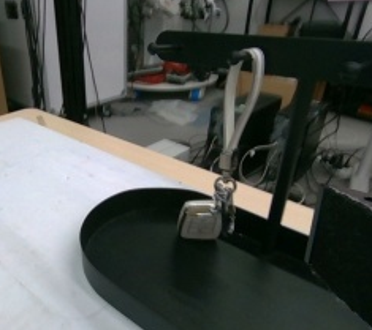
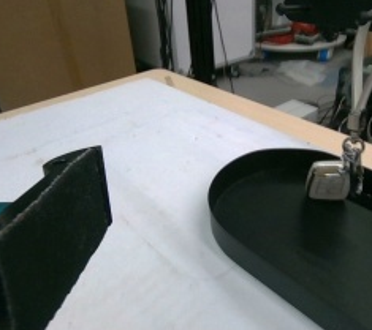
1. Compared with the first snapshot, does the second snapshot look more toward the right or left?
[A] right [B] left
[B] left
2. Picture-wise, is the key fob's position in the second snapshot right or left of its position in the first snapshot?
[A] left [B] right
[B] right
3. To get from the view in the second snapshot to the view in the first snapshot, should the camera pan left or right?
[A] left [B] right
[B] right
